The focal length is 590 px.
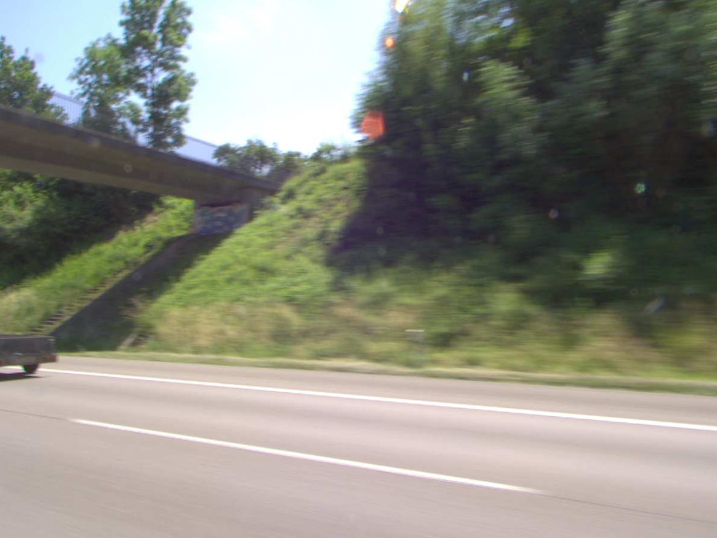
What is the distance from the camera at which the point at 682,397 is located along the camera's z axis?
10.6 metres

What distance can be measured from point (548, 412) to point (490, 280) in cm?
940

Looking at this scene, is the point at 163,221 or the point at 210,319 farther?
the point at 163,221

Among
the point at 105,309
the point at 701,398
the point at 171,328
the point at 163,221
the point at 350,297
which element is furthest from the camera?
the point at 163,221

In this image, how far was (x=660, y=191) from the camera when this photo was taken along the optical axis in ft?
64.6

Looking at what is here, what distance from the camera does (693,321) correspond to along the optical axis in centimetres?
1443

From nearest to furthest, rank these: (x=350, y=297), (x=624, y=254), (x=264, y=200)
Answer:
(x=624, y=254)
(x=350, y=297)
(x=264, y=200)

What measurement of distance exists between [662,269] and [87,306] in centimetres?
2400

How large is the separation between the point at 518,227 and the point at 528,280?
218 centimetres

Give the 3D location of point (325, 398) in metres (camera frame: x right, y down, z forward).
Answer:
(-0.57, 2.13, 9.94)

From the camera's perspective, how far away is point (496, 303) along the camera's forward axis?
16.7m

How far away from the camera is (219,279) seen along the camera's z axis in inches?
977

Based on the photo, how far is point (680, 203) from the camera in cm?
1889

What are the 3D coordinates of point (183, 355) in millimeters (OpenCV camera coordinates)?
(-5417, 2571, 17803)

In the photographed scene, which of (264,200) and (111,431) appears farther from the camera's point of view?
(264,200)

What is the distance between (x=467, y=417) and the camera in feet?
27.6

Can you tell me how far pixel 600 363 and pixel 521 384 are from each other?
2.91 m

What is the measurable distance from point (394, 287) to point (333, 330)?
2491 millimetres

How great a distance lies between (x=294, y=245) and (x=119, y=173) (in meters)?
8.13

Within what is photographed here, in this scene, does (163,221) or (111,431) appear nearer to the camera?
(111,431)

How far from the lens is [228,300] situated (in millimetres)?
22813

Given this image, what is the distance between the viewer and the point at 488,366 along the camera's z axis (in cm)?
1482

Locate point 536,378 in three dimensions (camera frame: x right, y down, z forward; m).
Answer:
(3.69, 2.19, 12.28)
